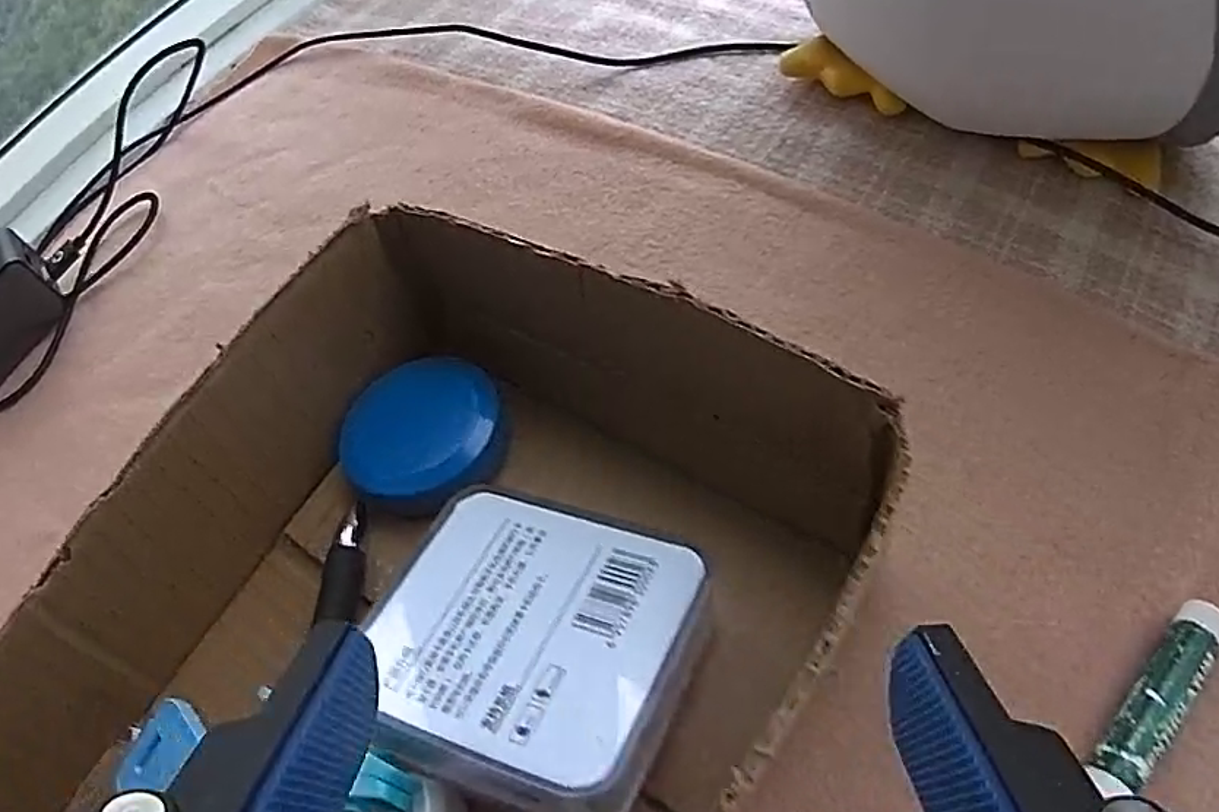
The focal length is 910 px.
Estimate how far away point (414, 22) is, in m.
0.439
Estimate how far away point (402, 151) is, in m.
0.368
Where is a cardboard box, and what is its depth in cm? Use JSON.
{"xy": [654, 411], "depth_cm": 23.9}
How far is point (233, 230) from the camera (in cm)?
36.3
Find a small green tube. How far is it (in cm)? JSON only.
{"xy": [1197, 636], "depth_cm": 18.5}
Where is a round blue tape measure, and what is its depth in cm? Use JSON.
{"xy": [426, 431], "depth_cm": 25.1}
